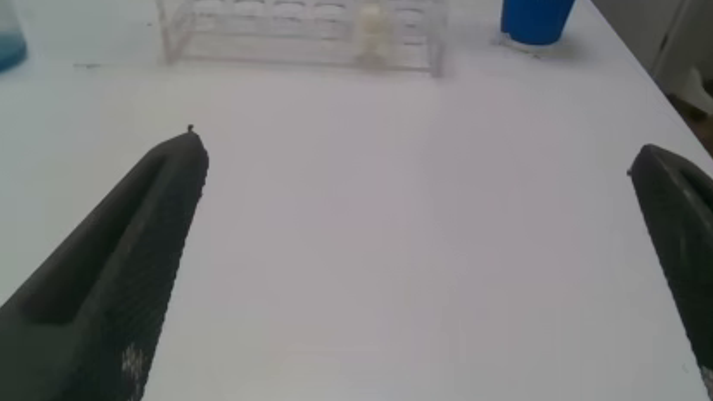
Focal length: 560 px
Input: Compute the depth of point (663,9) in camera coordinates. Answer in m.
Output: 1.513m
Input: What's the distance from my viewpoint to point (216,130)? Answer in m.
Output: 0.411m
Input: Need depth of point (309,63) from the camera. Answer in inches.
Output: 19.2in
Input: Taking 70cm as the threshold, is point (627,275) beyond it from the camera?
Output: Nope
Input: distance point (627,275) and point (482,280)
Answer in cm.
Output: 8.8cm
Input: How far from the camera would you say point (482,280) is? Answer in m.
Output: 0.318m
